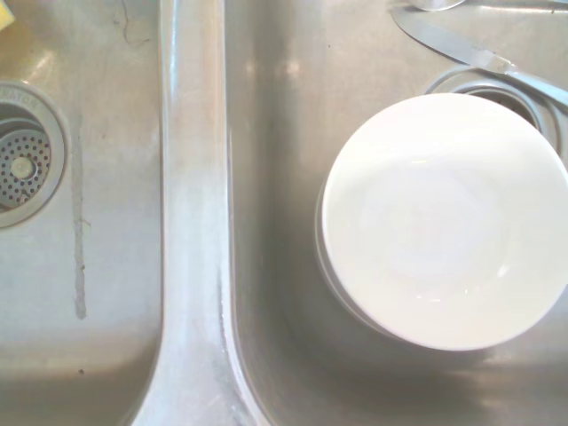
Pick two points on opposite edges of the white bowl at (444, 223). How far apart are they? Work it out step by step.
Real size ~ 13.8 cm
Edge pixels: (442, 93), (442, 350)
Size in the image = 350 - 93 = 257 px
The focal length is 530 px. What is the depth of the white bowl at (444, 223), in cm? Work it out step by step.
Depth = focal length * real size / size in the image = 530 * 13.8 / 257 = 28.5 cm
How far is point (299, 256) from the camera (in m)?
0.404
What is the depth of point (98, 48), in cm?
41.8
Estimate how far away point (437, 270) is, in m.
0.301
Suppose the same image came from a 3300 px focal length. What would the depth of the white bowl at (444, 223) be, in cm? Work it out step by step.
Depth = focal length * real size / size in the image = 3300 * 13.8 / 257 = 177.2 cm
